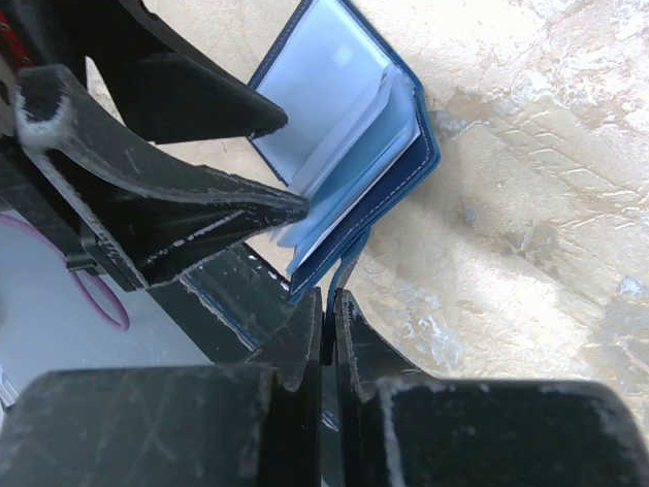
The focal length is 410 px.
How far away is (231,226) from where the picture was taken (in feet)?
0.578

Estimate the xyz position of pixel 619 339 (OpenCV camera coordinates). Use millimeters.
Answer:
(134, 44, 178)

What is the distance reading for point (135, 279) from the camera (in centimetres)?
16.0

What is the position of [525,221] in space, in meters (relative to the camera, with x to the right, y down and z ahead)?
(0.096, -0.011, 0.190)

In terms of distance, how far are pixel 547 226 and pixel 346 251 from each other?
0.096 meters

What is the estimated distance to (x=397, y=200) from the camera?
155 mm

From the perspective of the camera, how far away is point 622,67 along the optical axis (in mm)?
158

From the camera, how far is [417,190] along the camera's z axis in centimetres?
21.6

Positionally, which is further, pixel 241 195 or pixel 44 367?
pixel 44 367

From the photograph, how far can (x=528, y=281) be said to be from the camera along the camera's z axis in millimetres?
195

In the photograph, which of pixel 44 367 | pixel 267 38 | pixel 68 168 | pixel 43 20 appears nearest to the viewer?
pixel 68 168

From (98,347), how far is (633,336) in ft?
1.563

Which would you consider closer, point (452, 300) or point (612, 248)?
point (612, 248)

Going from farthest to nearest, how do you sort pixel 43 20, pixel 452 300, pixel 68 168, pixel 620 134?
pixel 452 300
pixel 620 134
pixel 43 20
pixel 68 168

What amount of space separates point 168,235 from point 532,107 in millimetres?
165

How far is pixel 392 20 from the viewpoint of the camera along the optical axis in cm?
20.4

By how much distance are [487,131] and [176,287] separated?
26.5 cm

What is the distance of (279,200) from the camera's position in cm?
17.2

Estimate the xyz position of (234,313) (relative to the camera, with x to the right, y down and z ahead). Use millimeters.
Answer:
(-69, 54, 313)

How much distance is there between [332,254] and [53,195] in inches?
4.00

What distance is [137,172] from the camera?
0.379ft

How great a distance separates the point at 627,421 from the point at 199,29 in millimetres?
311

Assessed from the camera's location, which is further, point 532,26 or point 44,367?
point 44,367
